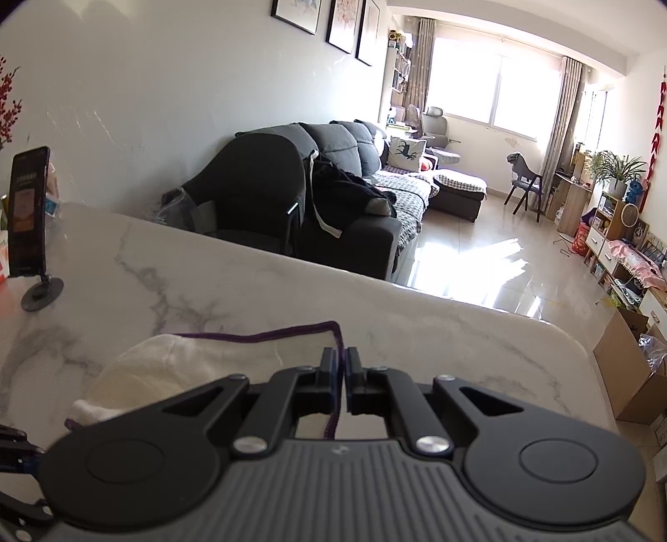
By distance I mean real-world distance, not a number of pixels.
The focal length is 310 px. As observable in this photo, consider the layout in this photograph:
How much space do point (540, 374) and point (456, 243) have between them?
2381mm

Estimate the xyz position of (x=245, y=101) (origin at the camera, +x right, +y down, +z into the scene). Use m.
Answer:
(-0.468, -0.847, 1.256)

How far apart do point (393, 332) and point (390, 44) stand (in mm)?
3999

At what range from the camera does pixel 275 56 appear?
1.291 meters

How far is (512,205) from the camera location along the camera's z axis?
12.674 feet

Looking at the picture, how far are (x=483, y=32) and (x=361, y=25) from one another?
258.2cm

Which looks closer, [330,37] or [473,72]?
[330,37]

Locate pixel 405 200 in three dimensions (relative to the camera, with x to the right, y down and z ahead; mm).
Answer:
(424, -544, 2070)

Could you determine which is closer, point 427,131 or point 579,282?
point 579,282

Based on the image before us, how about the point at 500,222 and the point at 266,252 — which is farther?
the point at 500,222

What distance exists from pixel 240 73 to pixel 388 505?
5.032 feet

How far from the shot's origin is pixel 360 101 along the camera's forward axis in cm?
276.7

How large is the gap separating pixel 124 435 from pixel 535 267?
284.8cm

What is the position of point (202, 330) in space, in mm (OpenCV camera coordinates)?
(-149, 54, 301)

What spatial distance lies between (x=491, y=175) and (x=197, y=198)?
429.7cm

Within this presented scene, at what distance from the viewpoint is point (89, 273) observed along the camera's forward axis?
0.352 meters

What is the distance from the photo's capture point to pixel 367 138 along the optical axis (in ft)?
8.536

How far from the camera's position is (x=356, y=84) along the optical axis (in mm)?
2489

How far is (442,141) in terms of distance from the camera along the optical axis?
13.440 feet

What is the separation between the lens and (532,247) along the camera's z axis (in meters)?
2.718

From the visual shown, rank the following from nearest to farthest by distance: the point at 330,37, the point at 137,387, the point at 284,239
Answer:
1. the point at 137,387
2. the point at 284,239
3. the point at 330,37

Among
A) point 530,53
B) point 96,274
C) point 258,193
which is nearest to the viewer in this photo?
point 96,274

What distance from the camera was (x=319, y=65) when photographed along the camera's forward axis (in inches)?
69.04
